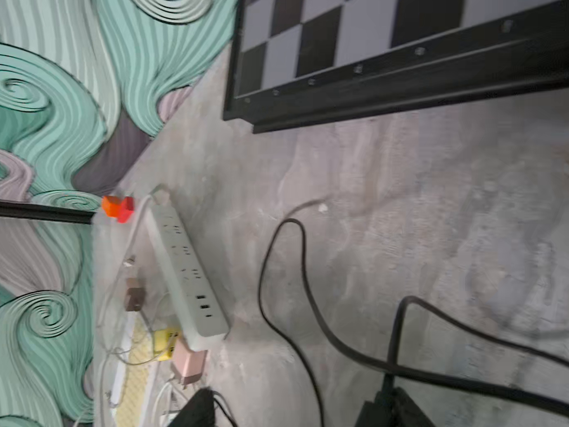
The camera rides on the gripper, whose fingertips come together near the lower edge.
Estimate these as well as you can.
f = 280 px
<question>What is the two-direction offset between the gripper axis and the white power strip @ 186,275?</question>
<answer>139 mm to the left and 102 mm down</answer>
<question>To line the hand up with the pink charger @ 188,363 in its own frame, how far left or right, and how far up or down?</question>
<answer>136 mm to the left and 195 mm down</answer>
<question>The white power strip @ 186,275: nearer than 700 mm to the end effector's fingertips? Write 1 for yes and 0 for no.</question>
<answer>1</answer>
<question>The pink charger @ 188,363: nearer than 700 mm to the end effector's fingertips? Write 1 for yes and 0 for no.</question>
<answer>1</answer>
